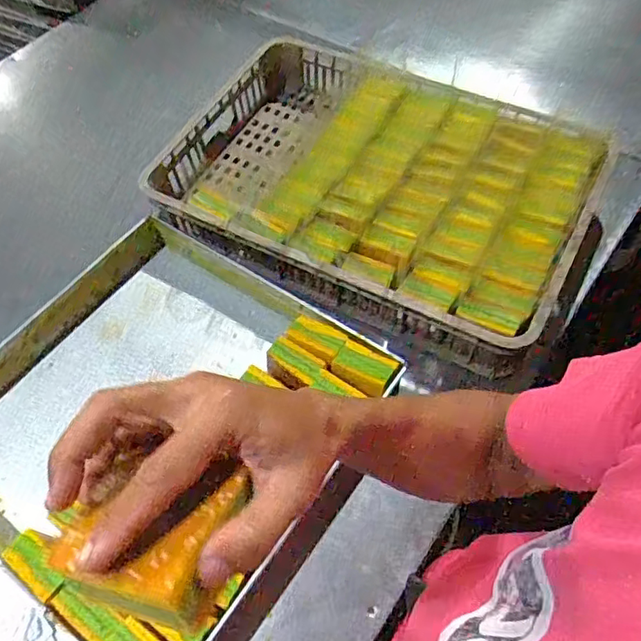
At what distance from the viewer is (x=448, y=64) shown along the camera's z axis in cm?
112.2

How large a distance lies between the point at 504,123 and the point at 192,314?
1.836ft

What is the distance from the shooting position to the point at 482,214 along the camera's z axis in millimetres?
786

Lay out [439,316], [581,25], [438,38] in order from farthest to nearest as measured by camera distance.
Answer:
1. [581,25]
2. [438,38]
3. [439,316]

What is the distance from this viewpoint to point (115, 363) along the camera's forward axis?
0.746m

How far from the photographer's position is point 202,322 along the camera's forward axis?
2.590 feet

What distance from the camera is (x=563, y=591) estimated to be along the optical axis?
30.1cm

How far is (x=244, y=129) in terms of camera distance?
0.978 meters

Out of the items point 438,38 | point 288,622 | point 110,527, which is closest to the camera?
point 110,527

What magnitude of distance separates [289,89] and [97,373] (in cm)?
61.5

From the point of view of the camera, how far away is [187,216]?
2.621ft

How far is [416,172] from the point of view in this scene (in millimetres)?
810

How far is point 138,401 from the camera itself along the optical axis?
0.253 metres

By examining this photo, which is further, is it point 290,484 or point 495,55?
point 495,55

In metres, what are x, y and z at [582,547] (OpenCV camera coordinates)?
(0.142, 0.123, 0.299)

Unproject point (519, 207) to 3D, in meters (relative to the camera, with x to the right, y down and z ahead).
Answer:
(0.284, -0.162, 0.799)

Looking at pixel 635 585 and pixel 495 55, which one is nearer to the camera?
pixel 635 585

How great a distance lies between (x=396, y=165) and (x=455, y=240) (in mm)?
154

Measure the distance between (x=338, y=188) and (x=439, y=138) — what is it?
0.591 feet

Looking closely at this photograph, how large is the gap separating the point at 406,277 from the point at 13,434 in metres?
0.558

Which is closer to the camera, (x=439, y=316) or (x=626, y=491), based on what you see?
(x=626, y=491)

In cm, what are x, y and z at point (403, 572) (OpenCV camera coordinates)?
(9.1, 28.0, 60.4)

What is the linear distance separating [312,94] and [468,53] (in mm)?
330
